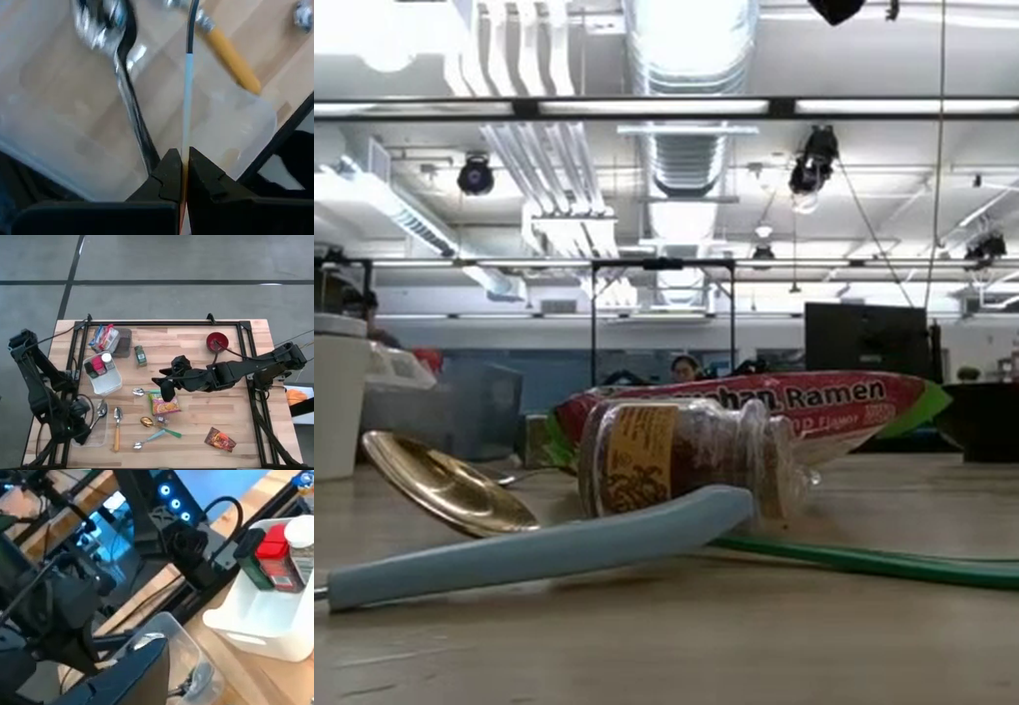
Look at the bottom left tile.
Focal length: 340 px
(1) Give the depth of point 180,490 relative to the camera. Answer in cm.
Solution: 226.1
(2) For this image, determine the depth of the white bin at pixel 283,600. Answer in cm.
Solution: 48.0
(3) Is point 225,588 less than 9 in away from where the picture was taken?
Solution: No
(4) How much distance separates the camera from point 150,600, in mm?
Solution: 700
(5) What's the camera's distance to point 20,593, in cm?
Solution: 38.6
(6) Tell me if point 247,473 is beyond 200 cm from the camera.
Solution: Yes
